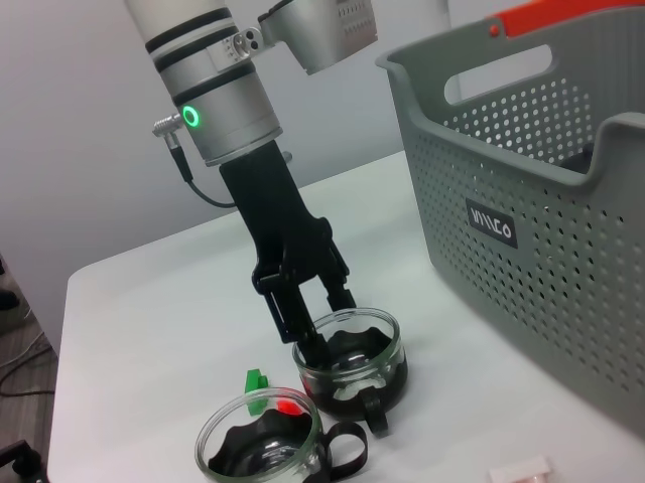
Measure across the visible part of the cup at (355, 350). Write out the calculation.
Physical size ≈ 8.3 cm
Edges: (330, 414), (372, 309)
Size in the image = √((372 − 330)² + (414 − 309)²) = 113 px
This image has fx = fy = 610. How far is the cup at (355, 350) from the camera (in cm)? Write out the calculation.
Depth = focal length × physical size / size in the image = 610 × 8.3 / 113 = 44.8 cm
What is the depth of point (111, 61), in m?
0.79
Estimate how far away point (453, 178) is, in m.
0.43
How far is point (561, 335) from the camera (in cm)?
37.4
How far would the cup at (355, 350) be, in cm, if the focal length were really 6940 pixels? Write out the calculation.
Depth = focal length × physical size / size in the image = 6940 × 8.3 / 113 = 509.8 cm
